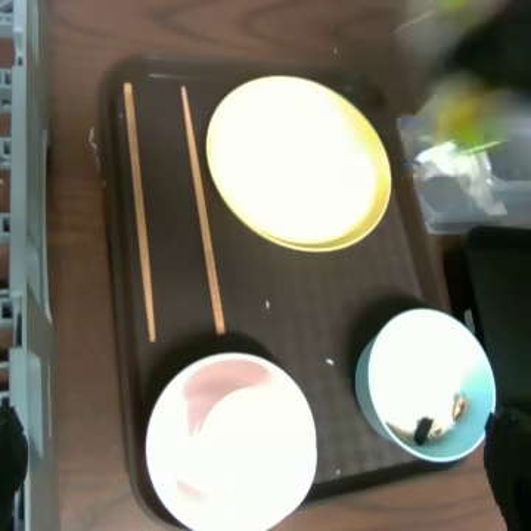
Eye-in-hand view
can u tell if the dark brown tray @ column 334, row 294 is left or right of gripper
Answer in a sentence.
With respect to the fingers, the dark brown tray @ column 334, row 294 is located on the right.
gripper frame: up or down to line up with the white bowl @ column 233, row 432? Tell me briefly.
Go down.
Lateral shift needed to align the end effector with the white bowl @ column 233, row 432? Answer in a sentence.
The lateral shift required before the jaws line up with the white bowl @ column 233, row 432 is 1.4 centimeters left.
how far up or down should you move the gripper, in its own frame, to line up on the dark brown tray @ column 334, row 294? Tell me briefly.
Move 14.1 centimeters down.
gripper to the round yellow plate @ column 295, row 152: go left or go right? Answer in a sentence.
To bring the tool in line with the round yellow plate, nudge it right.
